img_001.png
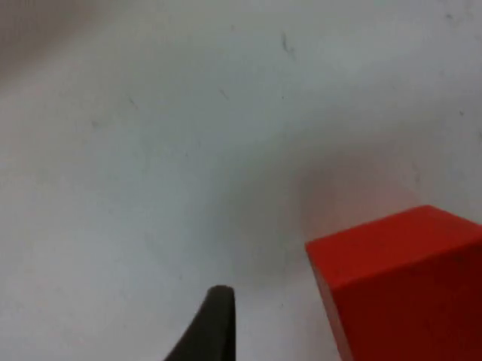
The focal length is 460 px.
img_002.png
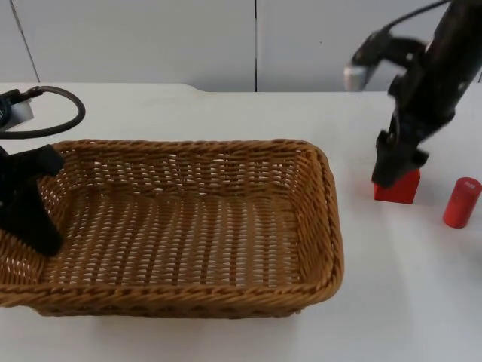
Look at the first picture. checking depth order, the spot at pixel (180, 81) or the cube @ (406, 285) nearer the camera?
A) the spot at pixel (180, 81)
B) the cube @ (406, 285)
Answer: B) the cube @ (406, 285)
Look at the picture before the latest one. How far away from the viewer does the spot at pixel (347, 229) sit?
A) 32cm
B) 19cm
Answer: B) 19cm
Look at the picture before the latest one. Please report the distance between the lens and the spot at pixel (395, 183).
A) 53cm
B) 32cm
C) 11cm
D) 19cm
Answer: D) 19cm
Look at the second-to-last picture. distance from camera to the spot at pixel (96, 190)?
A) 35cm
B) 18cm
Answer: B) 18cm
